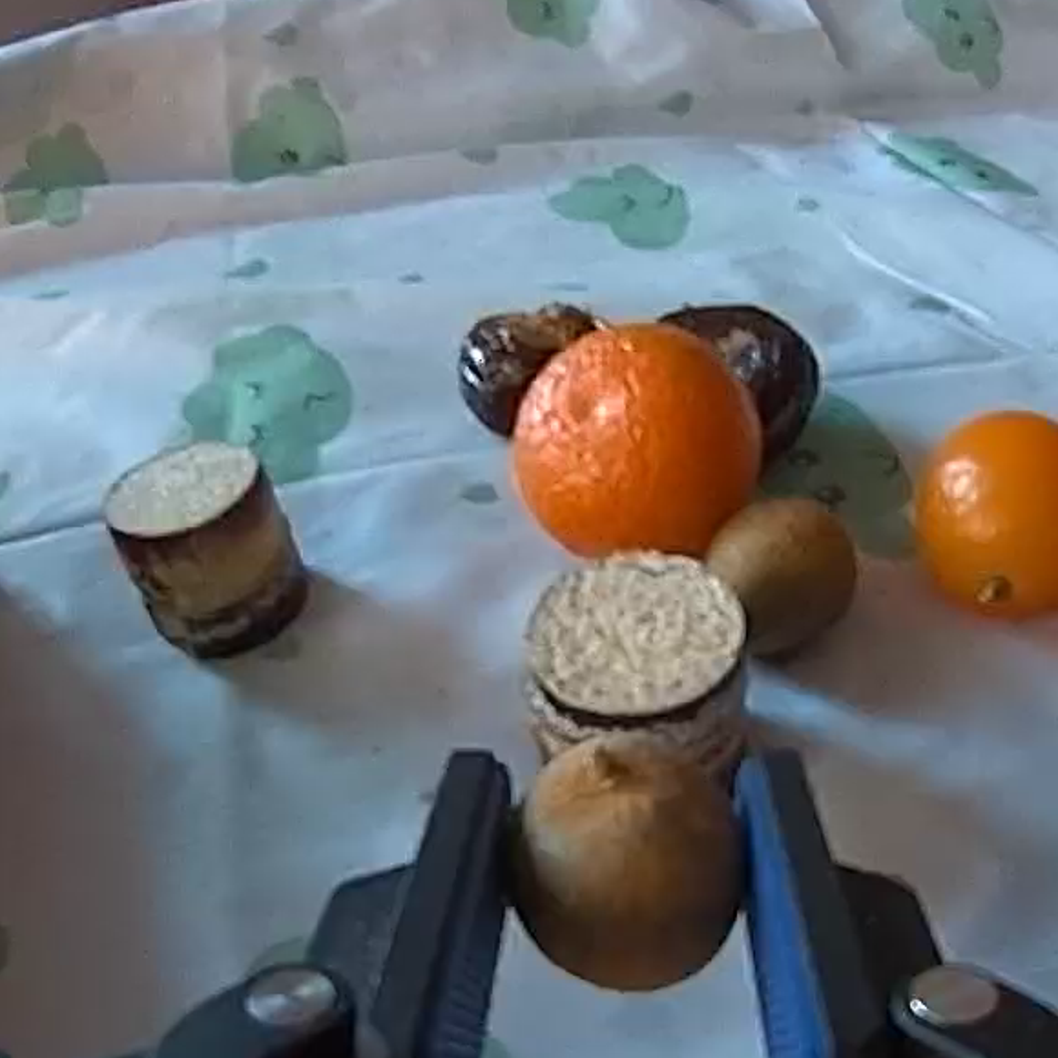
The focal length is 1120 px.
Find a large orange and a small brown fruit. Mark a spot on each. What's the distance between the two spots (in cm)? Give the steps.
Large orange: at (637, 447), depth: about 19.3 cm
Small brown fruit: at (628, 858), depth: about 10.2 cm
Difference in the image plane: about 4.3 cm
Depth difference = 19.3 - 10.2 = 9.1 cm
Total distance = sqrt(difference in the image plane^2 + depth difference^2) = sqrt(4.3^2 + 9.1^2) = 10.1 cm
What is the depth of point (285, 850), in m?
0.161
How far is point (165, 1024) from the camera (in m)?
0.135
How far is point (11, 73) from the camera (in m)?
0.376
